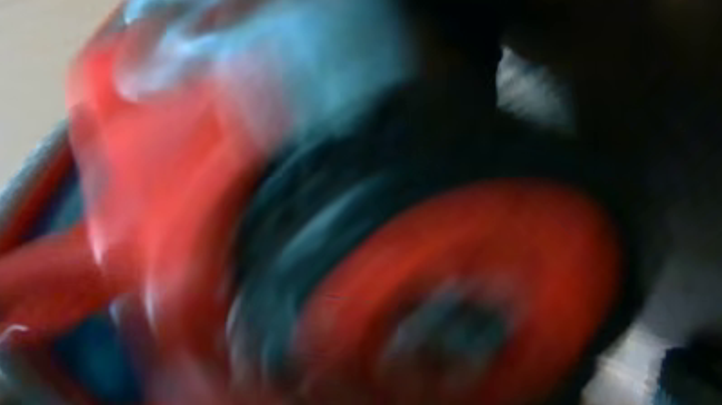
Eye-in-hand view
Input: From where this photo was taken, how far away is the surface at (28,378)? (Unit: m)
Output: ~0.075 m
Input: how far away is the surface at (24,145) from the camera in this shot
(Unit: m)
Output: ~0.531 m
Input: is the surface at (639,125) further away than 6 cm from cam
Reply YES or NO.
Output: YES
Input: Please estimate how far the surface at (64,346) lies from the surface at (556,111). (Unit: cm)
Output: ~7.5 cm
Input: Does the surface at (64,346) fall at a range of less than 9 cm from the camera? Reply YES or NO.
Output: YES
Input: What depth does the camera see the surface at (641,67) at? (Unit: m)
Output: ~0.068 m
